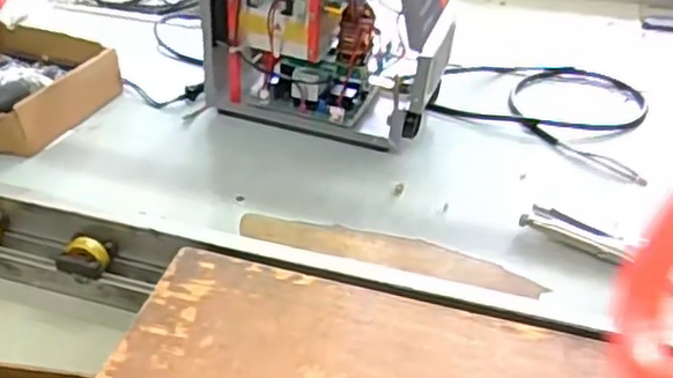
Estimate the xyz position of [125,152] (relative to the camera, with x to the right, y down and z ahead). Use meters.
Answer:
(-0.283, -0.049, 0.950)

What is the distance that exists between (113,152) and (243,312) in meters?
0.368

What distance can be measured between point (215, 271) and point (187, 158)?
10.87 inches

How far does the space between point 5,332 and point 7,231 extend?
132 mm

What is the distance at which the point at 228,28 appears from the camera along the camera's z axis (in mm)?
929

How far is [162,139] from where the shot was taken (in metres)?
0.973

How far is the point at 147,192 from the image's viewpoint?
0.927m

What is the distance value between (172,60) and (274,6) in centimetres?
32.8

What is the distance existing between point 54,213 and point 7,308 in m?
0.122

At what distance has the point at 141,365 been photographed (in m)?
0.624

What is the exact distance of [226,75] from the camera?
3.205 feet

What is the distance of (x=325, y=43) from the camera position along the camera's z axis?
938 mm

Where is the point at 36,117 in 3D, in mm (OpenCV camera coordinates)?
(-377, -90, 883)

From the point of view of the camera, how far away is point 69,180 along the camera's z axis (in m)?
0.898

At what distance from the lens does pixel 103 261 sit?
785mm

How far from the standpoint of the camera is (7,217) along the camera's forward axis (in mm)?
831

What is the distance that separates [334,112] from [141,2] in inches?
29.68

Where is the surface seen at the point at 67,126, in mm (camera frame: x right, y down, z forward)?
(-357, -83, 936)
